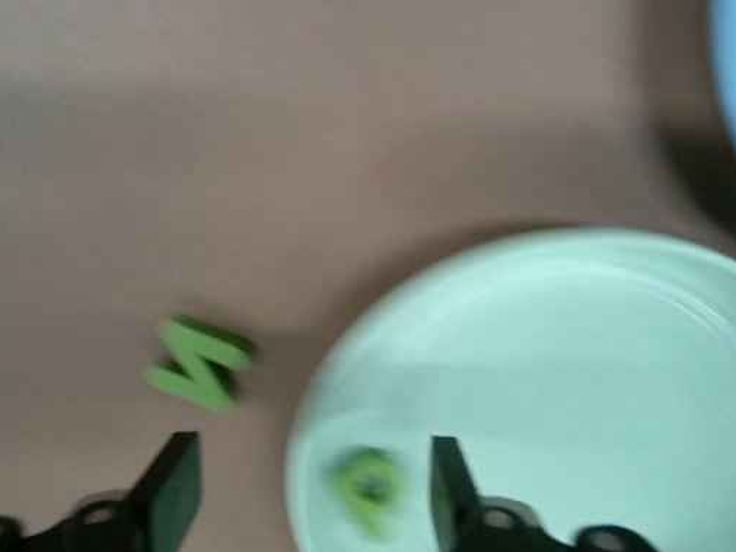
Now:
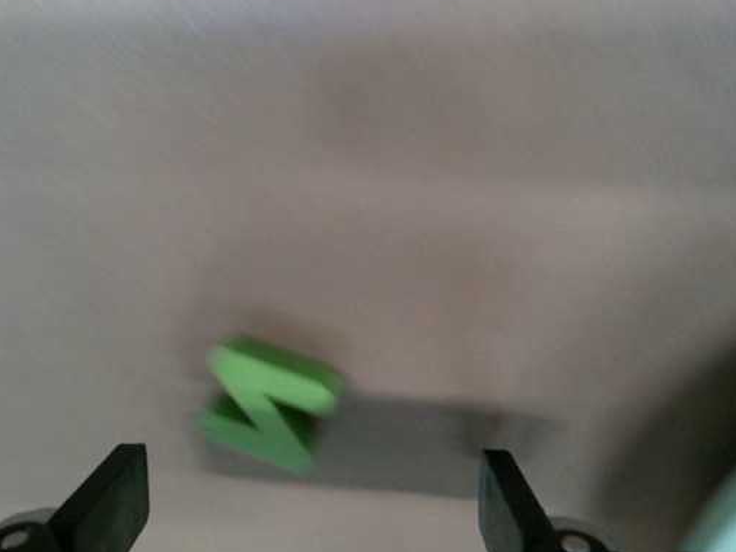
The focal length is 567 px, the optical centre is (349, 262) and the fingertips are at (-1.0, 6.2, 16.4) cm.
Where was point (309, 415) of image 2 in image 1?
[228, 369]
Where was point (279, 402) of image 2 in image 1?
[208, 360]
